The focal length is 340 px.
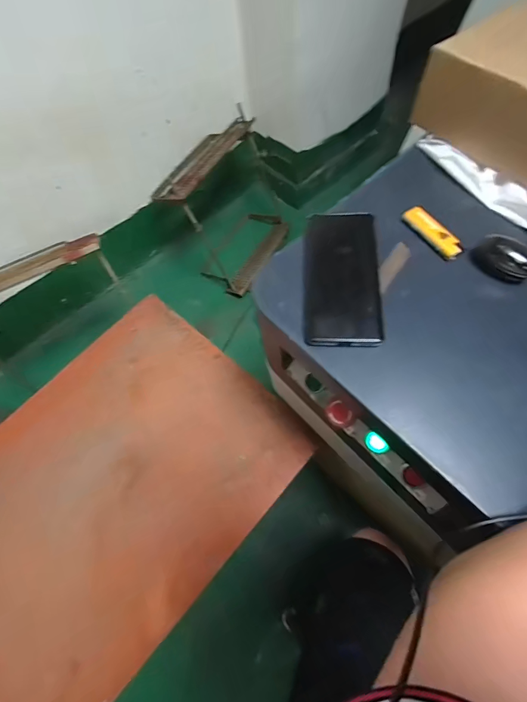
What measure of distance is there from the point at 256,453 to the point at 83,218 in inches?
40.69

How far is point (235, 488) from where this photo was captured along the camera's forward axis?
0.605 m

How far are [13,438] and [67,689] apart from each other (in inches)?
17.07

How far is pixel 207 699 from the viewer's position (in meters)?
0.814

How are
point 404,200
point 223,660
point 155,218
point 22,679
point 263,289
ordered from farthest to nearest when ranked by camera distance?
point 155,218
point 223,660
point 22,679
point 404,200
point 263,289

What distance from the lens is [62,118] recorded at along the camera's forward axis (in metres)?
0.993

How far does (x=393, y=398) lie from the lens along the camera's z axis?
0.561 m

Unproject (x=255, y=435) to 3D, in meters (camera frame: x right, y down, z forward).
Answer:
(-0.015, 0.159, 0.632)

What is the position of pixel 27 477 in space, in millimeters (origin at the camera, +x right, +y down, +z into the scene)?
(-443, 238, 634)

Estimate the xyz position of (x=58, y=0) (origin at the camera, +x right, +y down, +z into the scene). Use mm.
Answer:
(-517, -885, 852)

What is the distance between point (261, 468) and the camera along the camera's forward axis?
0.613m

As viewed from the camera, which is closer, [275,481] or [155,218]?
[275,481]

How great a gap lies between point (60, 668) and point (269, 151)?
1614mm

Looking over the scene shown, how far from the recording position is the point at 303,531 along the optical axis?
3.355 feet

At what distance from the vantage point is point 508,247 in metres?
0.344

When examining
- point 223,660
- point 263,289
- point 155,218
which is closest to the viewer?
point 263,289

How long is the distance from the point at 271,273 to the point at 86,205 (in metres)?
1.086

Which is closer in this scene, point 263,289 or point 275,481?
point 263,289

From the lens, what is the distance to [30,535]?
0.592m

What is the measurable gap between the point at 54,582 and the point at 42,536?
0.255 feet

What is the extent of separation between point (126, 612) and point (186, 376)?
1.301 feet

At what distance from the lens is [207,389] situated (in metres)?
0.657

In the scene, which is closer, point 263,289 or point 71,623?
point 263,289
